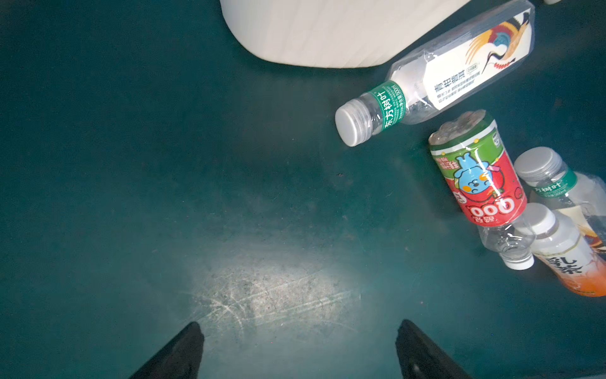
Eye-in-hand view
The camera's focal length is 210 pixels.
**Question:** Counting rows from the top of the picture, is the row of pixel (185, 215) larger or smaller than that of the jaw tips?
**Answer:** The row number is smaller for pixel (185, 215).

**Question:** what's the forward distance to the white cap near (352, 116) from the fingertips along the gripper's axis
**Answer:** Around 151 mm forward.

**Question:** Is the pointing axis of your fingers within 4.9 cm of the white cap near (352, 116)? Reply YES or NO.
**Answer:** NO

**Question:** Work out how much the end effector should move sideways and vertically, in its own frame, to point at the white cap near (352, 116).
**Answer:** The gripper should go 50 mm right and 63 mm up.

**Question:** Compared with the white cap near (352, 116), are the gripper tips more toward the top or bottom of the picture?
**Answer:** The gripper tips are nearer the bottom of the picture than the white cap near (352, 116).

